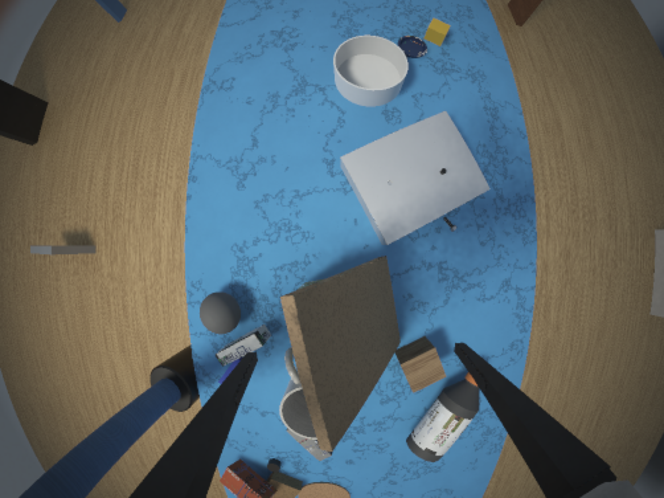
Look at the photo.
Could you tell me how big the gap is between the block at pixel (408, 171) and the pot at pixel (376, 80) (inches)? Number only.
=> 2
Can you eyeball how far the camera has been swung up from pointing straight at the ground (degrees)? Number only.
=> 3
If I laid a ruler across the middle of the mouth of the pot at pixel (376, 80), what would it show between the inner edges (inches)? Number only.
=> 4
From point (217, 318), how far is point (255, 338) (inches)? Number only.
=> 2
